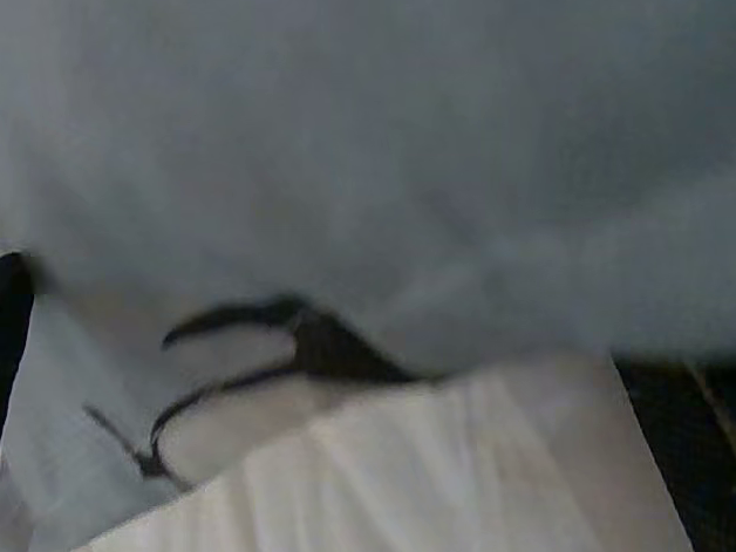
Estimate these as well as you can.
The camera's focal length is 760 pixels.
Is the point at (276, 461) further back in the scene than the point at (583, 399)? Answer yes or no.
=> yes
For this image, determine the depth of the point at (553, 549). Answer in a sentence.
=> Relative to the camera, the point at (553, 549) sits at a depth of 222 mm.
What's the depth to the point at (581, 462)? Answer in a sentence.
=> The depth of the point at (581, 462) is 223 mm.
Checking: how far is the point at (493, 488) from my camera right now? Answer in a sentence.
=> In this image, the depth of the point at (493, 488) is roughly 240 mm.
